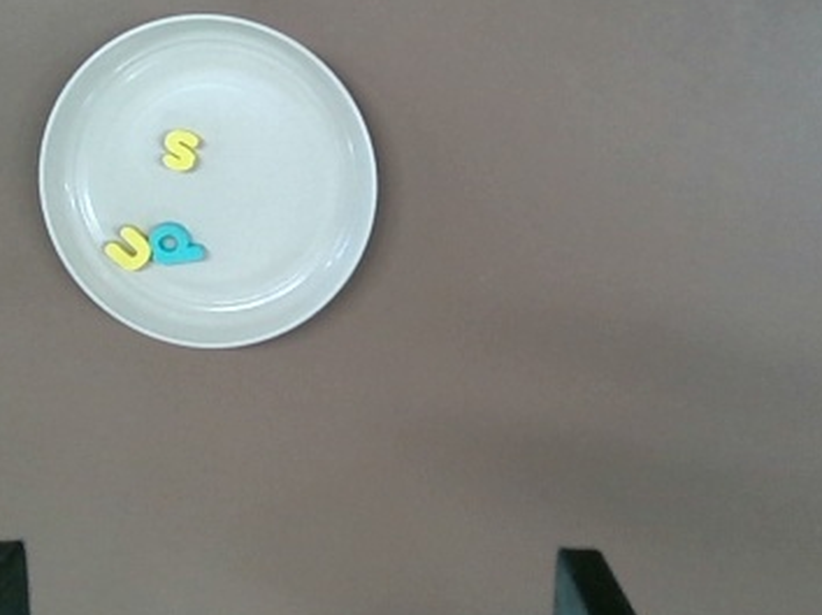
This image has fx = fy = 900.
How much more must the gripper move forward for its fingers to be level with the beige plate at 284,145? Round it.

~15 inches.

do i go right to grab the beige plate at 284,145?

No.

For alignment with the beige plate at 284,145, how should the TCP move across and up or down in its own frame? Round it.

1 inch to the left, 3 inches up.

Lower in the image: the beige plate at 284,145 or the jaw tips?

In the image, the jaw tips appear lower than the beige plate at 284,145.

